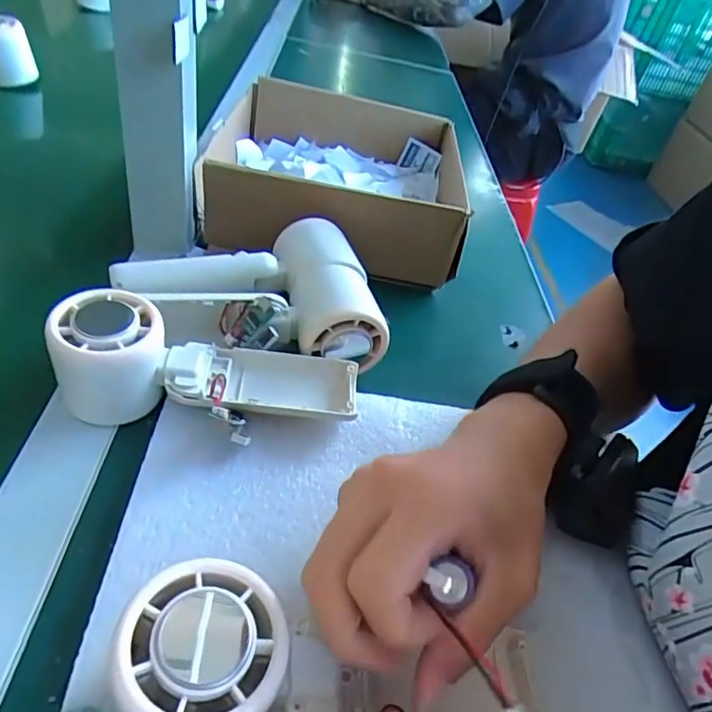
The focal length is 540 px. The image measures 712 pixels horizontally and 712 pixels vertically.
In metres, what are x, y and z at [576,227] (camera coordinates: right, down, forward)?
(0.997, -0.582, 2.495)

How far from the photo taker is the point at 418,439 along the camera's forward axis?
1.052ft

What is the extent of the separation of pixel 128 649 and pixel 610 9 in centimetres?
161.2

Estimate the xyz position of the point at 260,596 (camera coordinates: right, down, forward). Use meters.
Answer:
(-0.034, 0.084, 0.189)

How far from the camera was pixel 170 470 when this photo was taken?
0.902 feet

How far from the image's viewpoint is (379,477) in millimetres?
207

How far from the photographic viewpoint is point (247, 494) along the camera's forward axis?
0.899 feet

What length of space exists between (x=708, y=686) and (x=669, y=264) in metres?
0.21

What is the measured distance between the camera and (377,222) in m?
0.41

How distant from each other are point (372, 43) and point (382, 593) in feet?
4.71

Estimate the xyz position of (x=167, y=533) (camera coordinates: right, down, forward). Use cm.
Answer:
(-8.7, 8.2, 25.0)

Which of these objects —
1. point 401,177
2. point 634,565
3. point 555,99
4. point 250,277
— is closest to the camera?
point 634,565

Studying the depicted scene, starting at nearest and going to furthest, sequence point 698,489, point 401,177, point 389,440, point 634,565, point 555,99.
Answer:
1. point 698,489
2. point 634,565
3. point 389,440
4. point 401,177
5. point 555,99

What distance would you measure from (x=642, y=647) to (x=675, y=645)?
0.02 meters

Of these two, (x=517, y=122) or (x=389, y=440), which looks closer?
(x=389, y=440)

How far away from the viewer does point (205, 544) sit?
0.827 feet

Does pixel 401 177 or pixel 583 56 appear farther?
pixel 583 56

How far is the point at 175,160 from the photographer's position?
1.234ft

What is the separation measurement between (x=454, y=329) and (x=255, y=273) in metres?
0.17

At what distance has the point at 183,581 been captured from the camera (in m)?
0.19

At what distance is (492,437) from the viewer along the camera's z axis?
0.26 meters

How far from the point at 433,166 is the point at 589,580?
0.42m
